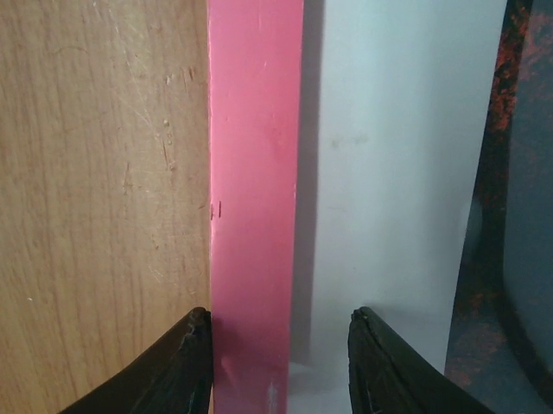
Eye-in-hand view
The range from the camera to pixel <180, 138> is 3.8 in.
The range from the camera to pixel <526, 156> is 3.3 in.
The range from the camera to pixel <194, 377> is 3.2 in.
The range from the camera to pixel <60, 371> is 4.6 in.
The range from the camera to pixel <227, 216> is 3.3 in.
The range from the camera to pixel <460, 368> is 4.1 in.
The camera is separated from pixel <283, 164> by 3.2 in.
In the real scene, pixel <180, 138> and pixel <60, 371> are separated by 3.7 in, point to point.
